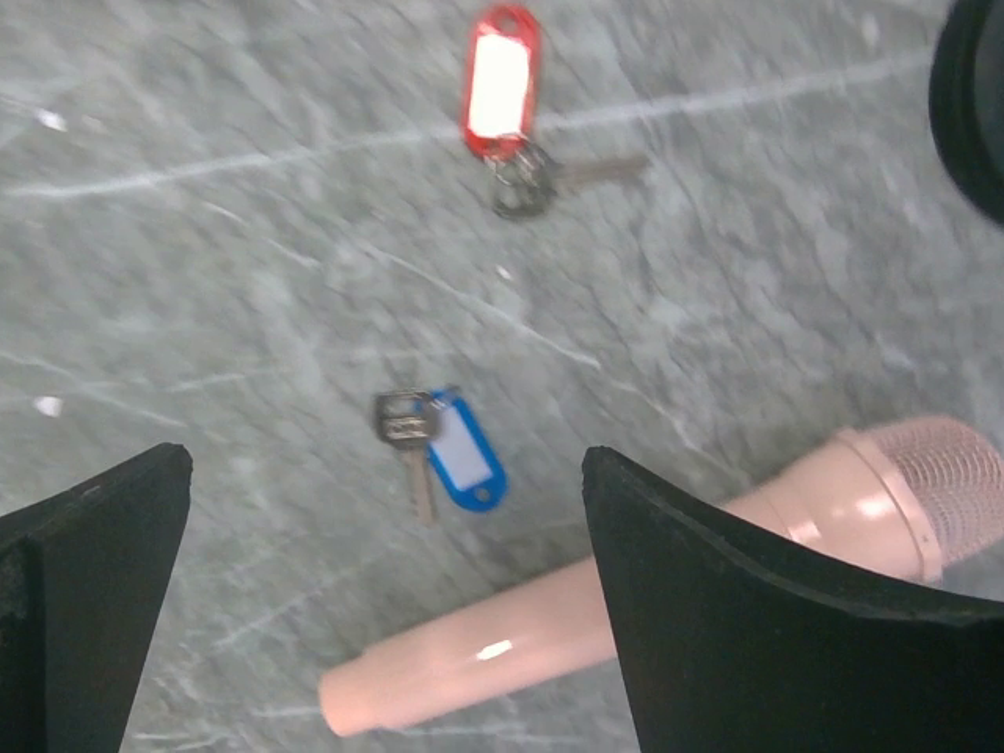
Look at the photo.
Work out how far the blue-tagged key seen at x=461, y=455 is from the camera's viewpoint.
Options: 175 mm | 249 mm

249 mm

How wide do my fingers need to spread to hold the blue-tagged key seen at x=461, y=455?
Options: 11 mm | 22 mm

22 mm

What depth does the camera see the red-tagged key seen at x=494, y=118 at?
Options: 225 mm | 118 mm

225 mm

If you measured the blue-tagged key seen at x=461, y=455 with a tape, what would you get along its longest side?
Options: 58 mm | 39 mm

39 mm

